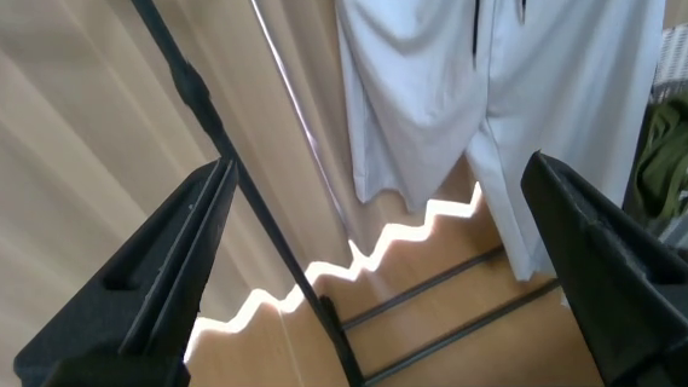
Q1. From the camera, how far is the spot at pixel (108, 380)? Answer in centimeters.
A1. 8.0

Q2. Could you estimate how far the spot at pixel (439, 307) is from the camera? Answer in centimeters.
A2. 103.6

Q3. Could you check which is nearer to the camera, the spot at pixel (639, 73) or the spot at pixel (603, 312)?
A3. spot at pixel (603, 312)

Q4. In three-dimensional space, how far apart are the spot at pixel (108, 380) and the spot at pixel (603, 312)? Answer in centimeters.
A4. 12.8

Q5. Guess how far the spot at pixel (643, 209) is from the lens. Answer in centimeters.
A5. 72.1

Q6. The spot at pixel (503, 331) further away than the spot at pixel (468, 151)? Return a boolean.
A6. True

